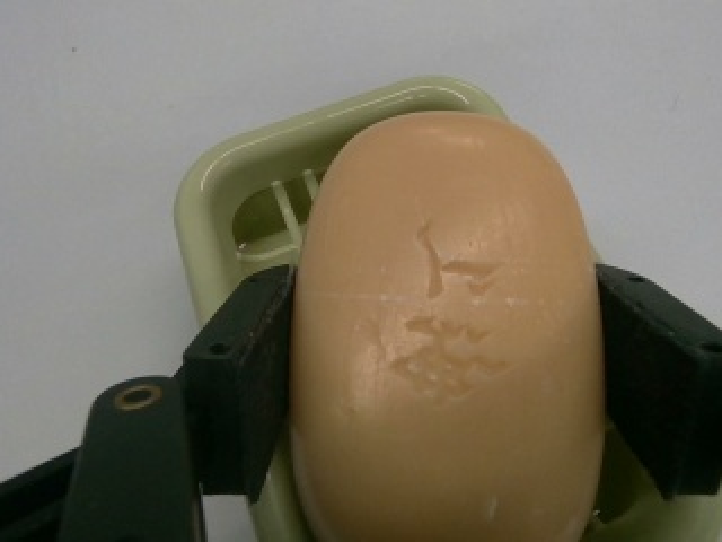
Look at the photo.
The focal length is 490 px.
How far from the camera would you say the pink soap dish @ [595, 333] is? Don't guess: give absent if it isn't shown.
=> absent
At what distance from the camera does the point at [57, 145] appear?
=> 6.7 in
Quick one: depth of the pale green soap dish @ [238, 204]? Don't guess: give absent if it isn't shown.
=> 5.0 in
Quick check: how far is the point at [213, 473] from the point at [637, 414]?
=> 2.6 in
